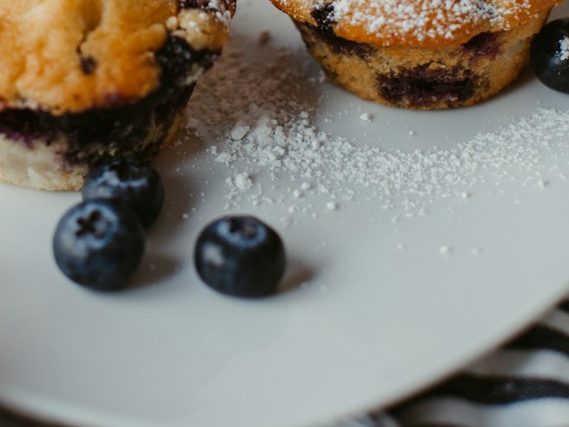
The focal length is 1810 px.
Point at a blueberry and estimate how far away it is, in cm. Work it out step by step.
Position in the image: (240, 256)
Opposite edges: (195, 243), (284, 268)
Apparent span = √((284 − 195)² + (268 − 243)²) = 92 px
Physical span ≈ 1.8 cm
Distance from the camera = focal length × physical span / apparent span = 1810 × 1.8 / 92 = 35.4 cm
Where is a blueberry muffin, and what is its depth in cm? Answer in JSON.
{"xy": [57, 36], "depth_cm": 36.4}
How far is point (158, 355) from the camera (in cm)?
34.5
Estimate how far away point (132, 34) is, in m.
0.37
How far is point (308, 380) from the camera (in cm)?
34.1
